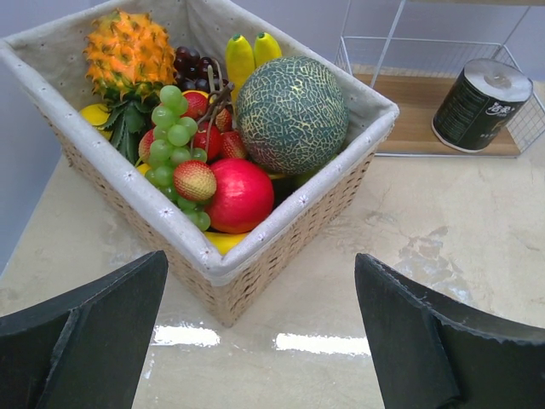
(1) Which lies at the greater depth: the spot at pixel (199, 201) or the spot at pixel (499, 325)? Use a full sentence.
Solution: Of the spot at pixel (199, 201) and the spot at pixel (499, 325), the one sitting further away is the spot at pixel (199, 201).
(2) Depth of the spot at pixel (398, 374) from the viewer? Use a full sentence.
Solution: The spot at pixel (398, 374) is at a depth of 98 mm.
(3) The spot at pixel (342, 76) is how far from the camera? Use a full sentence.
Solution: In camera coordinates, the spot at pixel (342, 76) has a depth of 354 mm.
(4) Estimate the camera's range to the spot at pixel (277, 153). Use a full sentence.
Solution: The estimated depth of the spot at pixel (277, 153) from the camera is 318 mm.
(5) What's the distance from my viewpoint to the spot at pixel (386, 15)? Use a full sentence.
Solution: The distance between the lens and the spot at pixel (386, 15) is 584 mm.
